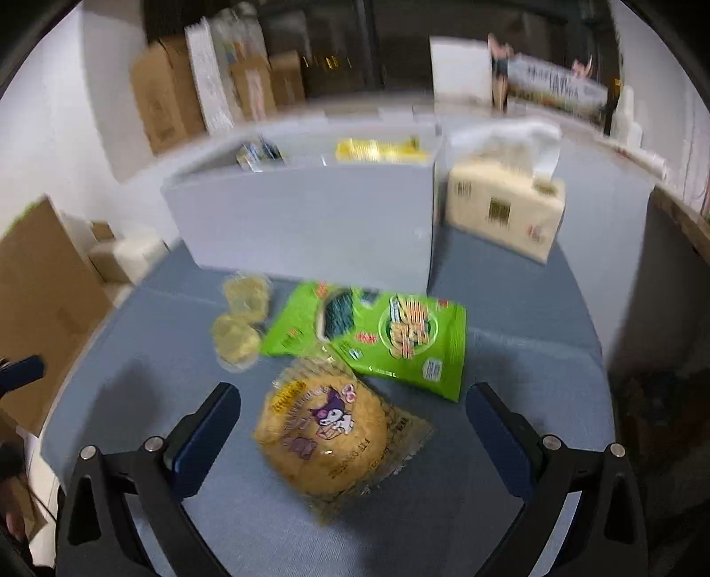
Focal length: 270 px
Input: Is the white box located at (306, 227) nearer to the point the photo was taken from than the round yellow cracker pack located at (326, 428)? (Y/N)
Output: N
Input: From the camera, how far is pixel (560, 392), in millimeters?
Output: ~151 mm
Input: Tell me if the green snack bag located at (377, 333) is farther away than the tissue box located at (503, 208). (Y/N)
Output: N
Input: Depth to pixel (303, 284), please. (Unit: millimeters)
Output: ~248 mm
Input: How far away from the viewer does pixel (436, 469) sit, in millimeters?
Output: ~136 mm
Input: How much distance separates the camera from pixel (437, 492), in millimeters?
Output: ~126 mm
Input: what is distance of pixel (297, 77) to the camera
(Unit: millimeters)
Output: ~674 mm
